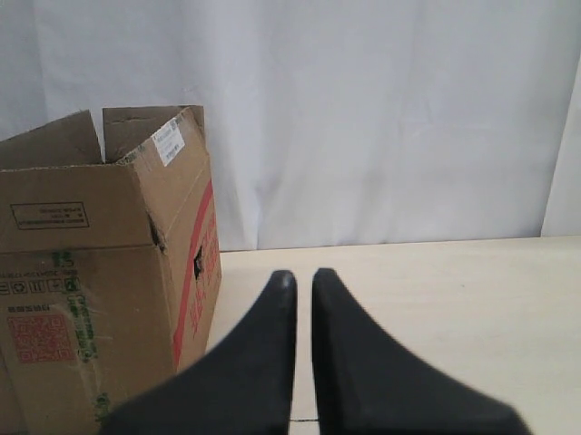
Prompt: Find the depth of point (489,370).
Response: Approx. 0.415 m

Prompt: What's the range from the camera to point (265,352)?
Response: Approx. 0.074 m

Prompt: depth from camera for point (55,122)
Response: Approx. 0.532 m

Prompt: camera to point (359,149) distance pls
Response: Approx. 0.649 m

